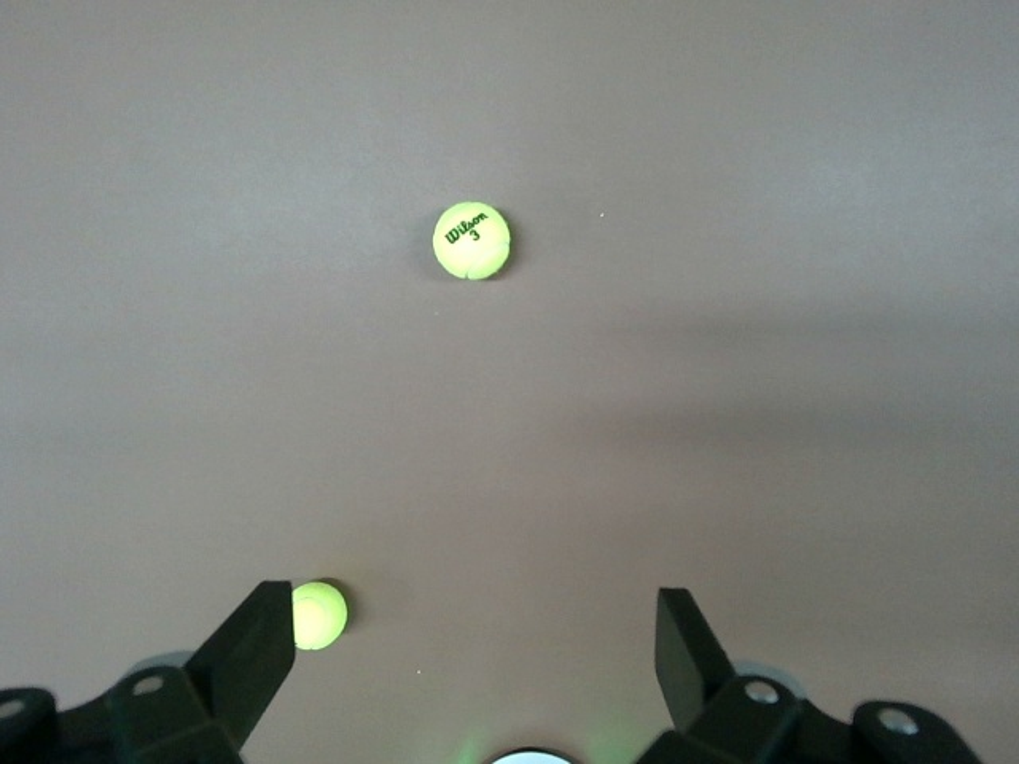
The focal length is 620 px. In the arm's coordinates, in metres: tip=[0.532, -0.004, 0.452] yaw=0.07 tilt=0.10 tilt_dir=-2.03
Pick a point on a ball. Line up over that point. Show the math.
Ball: at (472, 231)
Spot straight below the gripper: (526, 372)
Gap right in the picture: about -0.043 m
Gap up in the picture: about 0.132 m
Picture right, in the arm's axes = (cos(yaw), sin(yaw)) = (cos(0.07), sin(0.07)) = (0.998, 0.070)
Picture up, in the arm's axes = (-sin(yaw), cos(yaw)) = (-0.070, 0.998)
Move = gap right * picture right + gap up * picture up = -0.043 * (0.998, 0.070) + 0.132 * (-0.070, 0.998) = (-0.052, 0.129) m
Target = tip + move = (0.532, -0.004) + (-0.052, 0.129) = (0.480, 0.125) m
Length of the move = sqrt((-0.052)^2 + 0.129^2) = 0.139 m
Lined up already (within 0.02 m)? 0.139 >= 0.02, so no
